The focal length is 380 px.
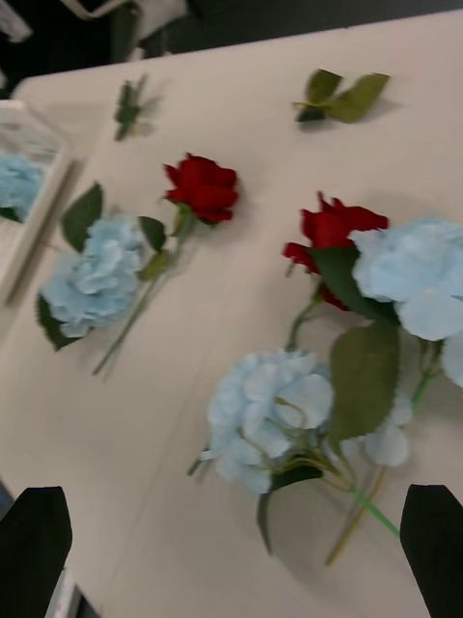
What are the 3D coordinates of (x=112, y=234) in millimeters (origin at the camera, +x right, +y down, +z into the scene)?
(-152, -101, 504)

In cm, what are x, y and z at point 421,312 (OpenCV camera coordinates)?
(11.4, 0.1, 22.0)

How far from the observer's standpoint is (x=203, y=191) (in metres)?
0.412

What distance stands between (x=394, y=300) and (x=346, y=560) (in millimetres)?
216

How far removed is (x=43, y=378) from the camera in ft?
1.901

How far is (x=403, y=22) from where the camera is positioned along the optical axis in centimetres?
40.0

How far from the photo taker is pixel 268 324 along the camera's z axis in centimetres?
39.4

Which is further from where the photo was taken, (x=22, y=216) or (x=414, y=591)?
(x=22, y=216)

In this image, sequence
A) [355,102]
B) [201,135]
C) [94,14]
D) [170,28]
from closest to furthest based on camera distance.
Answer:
[355,102] < [201,135] < [94,14] < [170,28]

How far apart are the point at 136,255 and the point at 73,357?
180 mm

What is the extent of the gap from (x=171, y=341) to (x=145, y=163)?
0.972 ft

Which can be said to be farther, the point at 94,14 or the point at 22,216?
the point at 94,14

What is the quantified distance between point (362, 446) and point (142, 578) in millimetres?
276

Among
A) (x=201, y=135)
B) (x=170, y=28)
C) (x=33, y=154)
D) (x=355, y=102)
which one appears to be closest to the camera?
(x=355, y=102)

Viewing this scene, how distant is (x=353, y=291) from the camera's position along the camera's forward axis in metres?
0.260

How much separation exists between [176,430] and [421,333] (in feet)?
0.957

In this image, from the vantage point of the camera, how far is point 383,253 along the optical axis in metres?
0.250

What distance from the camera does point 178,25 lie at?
1.984 metres

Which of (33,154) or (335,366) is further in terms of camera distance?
(33,154)

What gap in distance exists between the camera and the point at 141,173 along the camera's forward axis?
58.1 cm

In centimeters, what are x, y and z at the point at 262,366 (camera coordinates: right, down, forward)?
(2.4, 3.7, 24.8)

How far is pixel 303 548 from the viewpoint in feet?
1.048

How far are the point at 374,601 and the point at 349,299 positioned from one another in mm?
230
